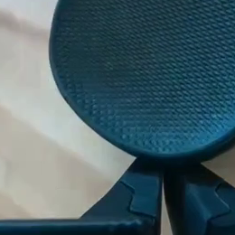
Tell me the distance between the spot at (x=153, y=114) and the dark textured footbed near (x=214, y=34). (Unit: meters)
About 0.030 meters.

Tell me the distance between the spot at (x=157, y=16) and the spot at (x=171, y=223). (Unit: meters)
About 0.066 meters.

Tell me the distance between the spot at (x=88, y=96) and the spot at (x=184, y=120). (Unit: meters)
About 0.037 meters.

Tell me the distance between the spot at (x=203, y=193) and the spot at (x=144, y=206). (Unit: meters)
About 0.016 meters.

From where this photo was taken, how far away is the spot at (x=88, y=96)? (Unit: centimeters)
About 10.5 centimeters.

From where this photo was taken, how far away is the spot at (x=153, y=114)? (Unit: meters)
It's 0.091 meters away.

